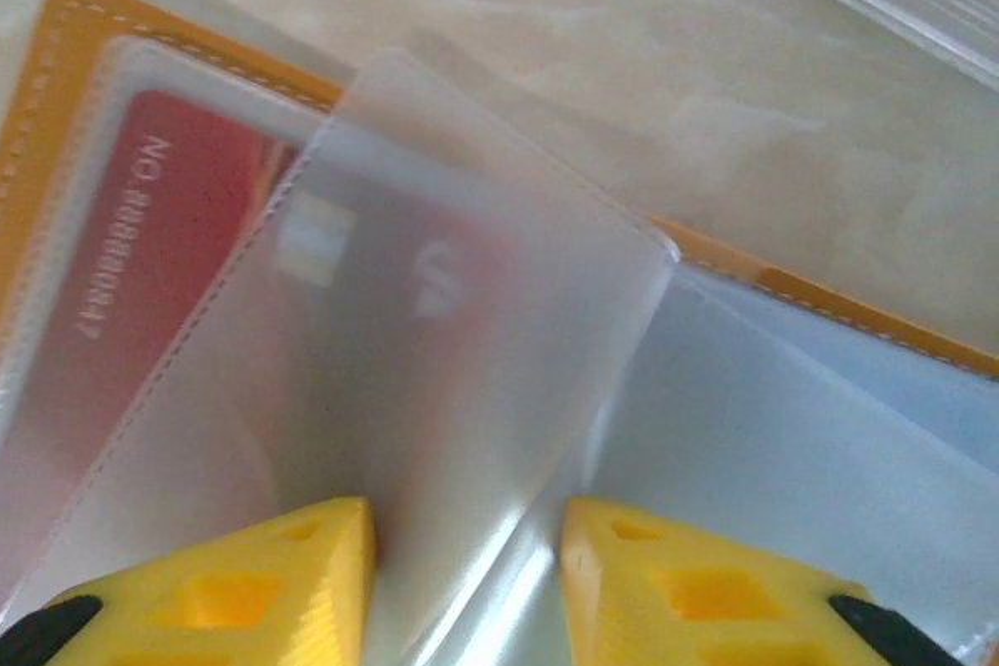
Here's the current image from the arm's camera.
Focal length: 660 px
For the red credit card at column 156, row 252 to come late in a sideways sweep across the picture, which side should the sweep start on, right or left?
Right
With the origin at the frosted plastic leaf at column 465, row 296 and x increasing to the left in the image, is the red credit card at column 156, row 252's x coordinate negative or positive?
Positive
